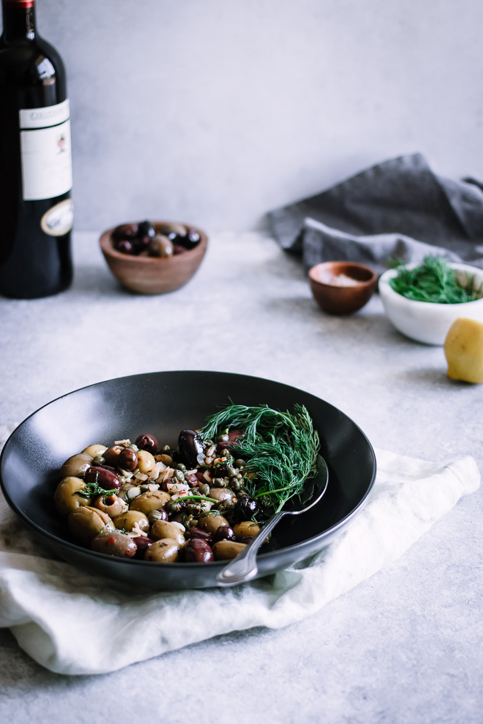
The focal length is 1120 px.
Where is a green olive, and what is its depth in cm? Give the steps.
Position in the image: (88, 523)
Edge pixels: (67, 524), (113, 523)
Span in the image = √((113 - 67)² + (524 - 523)²) = 46 px
Physical span ≈ 3.2 cm
Distance = focal length × physical span / span in the image = 1120 × 3.2 / 46 = 77.9 cm
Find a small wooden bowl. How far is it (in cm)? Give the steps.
Position in the image: (153, 265)
Edge pixels: (108, 265), (199, 265)
Span in the image = 199 - 108 = 91 px
Physical span ≈ 10.1 cm
Distance = focal length × physical span / span in the image = 1120 × 10.1 / 91 = 124.3 cm
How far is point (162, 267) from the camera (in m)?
1.229
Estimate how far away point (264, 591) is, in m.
0.784
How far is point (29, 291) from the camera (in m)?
1.240
